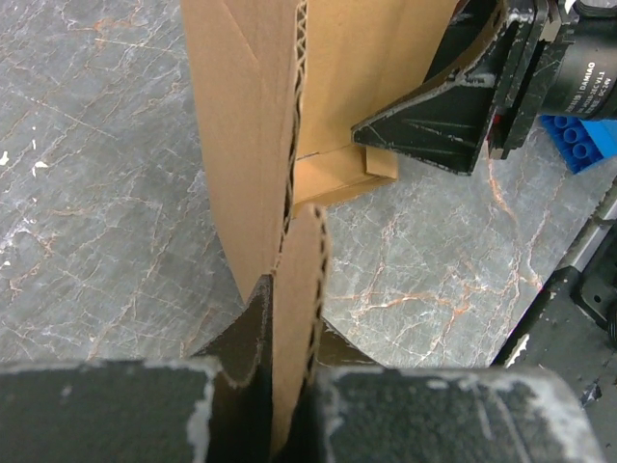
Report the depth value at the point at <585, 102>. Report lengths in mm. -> 231 mm
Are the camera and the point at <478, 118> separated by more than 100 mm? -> yes
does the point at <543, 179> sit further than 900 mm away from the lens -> no
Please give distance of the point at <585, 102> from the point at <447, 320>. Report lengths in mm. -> 166 mm
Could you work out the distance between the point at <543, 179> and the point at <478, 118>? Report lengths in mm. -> 175 mm
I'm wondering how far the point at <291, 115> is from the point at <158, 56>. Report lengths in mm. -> 280 mm
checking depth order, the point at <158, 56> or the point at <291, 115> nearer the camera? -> the point at <291, 115>
